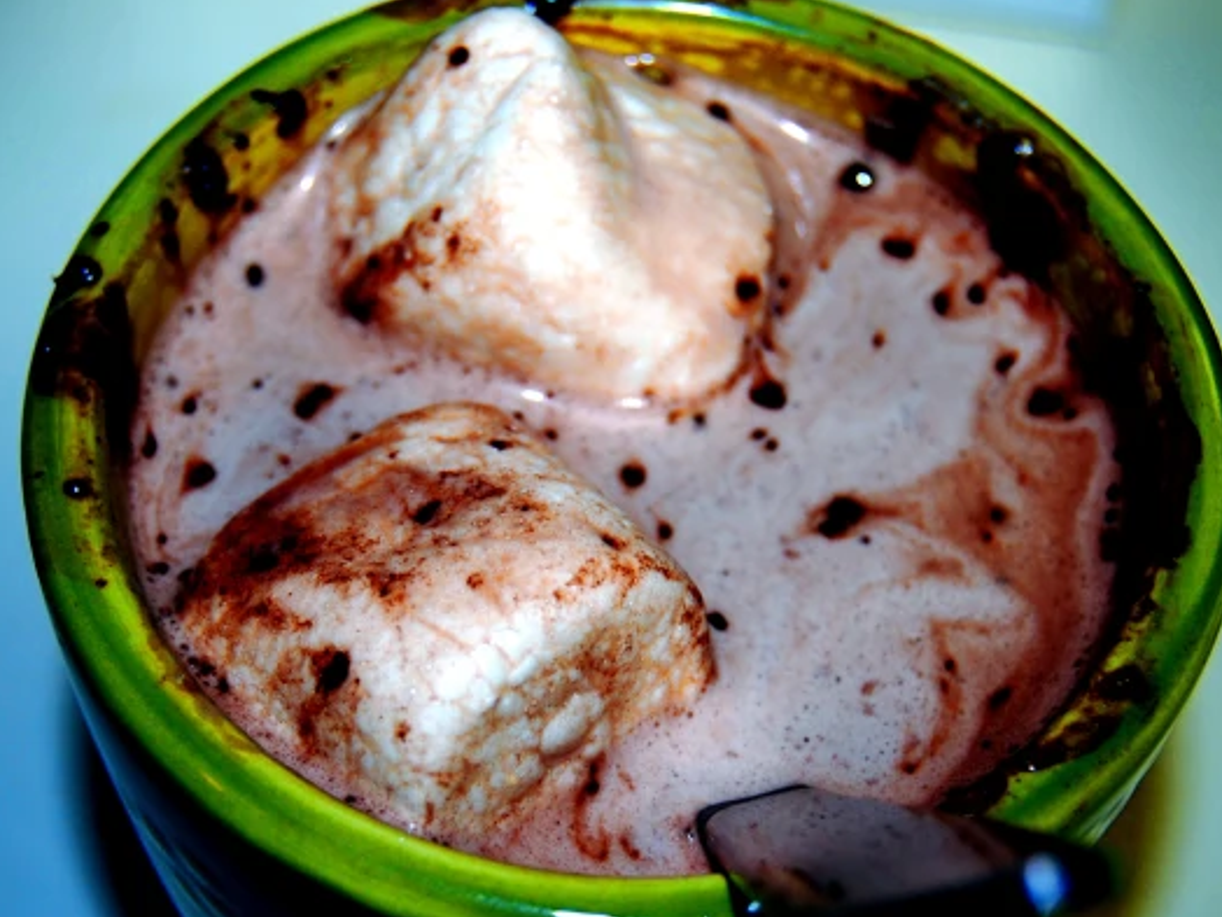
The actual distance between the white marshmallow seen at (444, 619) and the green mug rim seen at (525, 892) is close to 2.2 cm.
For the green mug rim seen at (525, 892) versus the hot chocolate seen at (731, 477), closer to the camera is the green mug rim.
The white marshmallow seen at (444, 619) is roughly 3.5 cm across.
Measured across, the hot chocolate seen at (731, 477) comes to 7.4 cm.
